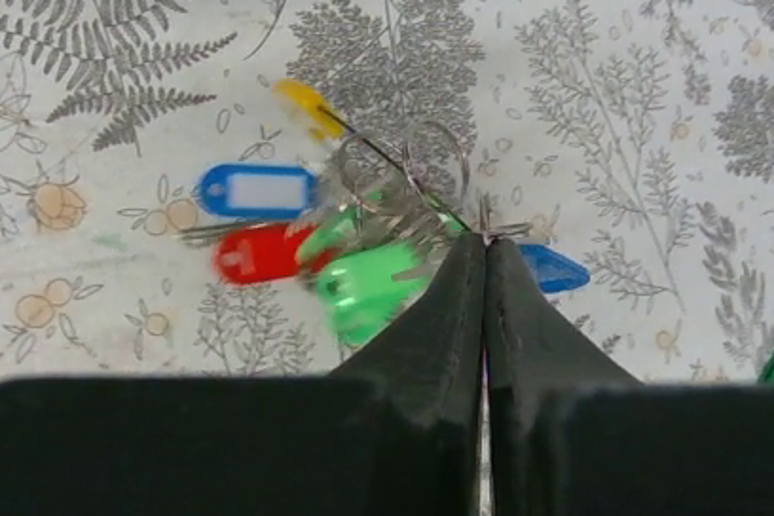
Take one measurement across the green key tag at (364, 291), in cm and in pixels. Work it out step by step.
True span ~ 4.2 cm
Opposite edges: (329, 315), (415, 257)
Apparent span = sqrt((415 - 329)**2 + (315 - 257)**2) = 104 px
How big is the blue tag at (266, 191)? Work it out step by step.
True span ~ 4.6 cm
Opposite edges: (198, 189), (315, 193)
Apparent span = sqrt((315 - 198)**2 + (193 - 189)**2) = 117 px
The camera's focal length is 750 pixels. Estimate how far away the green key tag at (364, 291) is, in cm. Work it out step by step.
Depth = focal length * true span / apparent span = 750 * 4.2 / 104 = 30.3 cm
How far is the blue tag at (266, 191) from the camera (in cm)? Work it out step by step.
Depth = focal length * true span / apparent span = 750 * 4.6 / 117 = 29.5 cm
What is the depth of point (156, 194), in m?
0.289
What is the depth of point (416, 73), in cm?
33.6
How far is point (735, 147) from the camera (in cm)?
39.9
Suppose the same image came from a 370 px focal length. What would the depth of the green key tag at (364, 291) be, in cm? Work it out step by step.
Depth = focal length * true span / apparent span = 370 * 4.2 / 104 = 14.9 cm
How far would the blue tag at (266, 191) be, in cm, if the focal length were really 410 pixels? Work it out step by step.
Depth = focal length * true span / apparent span = 410 * 4.6 / 117 = 16.1 cm
